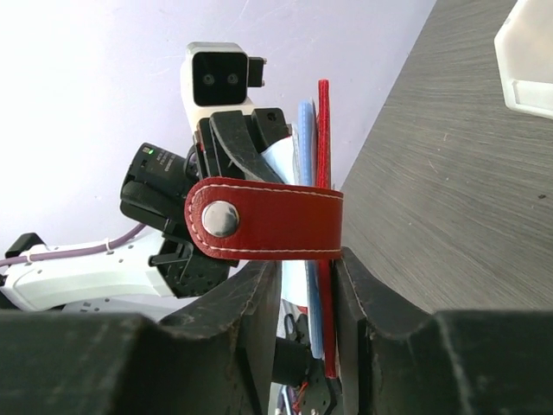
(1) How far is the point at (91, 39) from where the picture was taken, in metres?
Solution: 0.67
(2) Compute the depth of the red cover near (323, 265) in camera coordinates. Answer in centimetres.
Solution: 12
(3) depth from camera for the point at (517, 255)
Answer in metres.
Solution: 0.29
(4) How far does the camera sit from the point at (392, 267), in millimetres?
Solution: 458
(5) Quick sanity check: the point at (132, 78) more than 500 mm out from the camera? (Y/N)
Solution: Y
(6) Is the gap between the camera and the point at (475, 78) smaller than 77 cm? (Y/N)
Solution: Y
